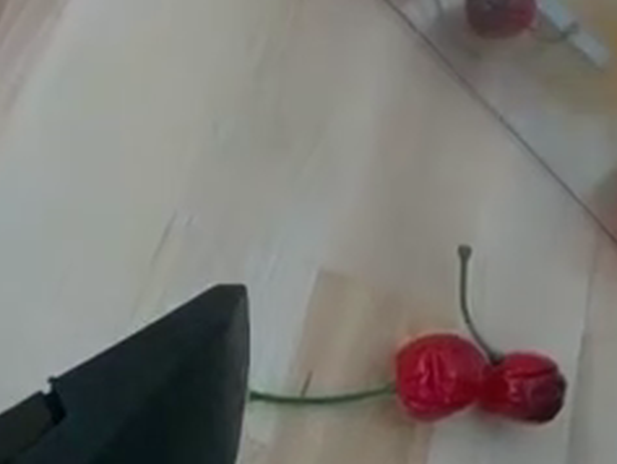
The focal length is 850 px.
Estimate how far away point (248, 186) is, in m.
0.23
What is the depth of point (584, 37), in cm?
30.7
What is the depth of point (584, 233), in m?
0.28
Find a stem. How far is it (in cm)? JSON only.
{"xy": [464, 248], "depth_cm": 25.3}
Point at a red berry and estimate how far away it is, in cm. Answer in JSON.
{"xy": [441, 363], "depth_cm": 21.7}
